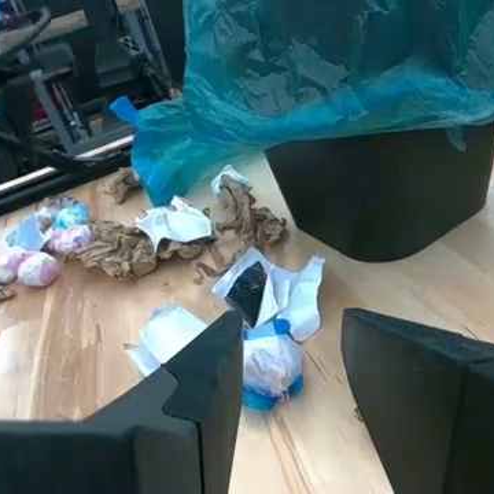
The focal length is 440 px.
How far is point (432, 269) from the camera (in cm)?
34.2
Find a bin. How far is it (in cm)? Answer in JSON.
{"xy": [386, 180], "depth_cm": 30.8}
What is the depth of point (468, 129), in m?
0.313
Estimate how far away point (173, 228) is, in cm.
44.8
